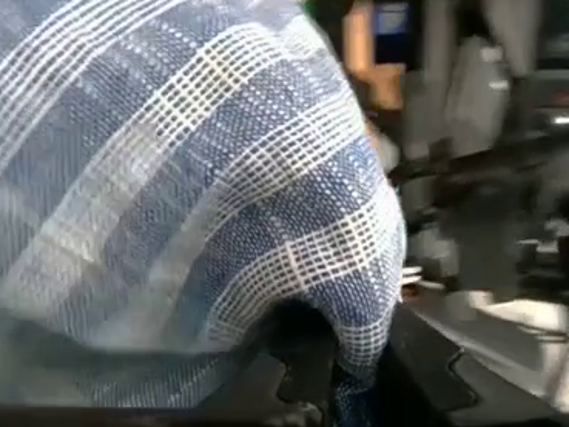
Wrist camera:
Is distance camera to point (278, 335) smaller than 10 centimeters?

yep

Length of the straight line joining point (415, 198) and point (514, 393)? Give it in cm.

27.5

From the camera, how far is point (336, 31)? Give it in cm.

54.4

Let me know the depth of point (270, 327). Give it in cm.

9.0

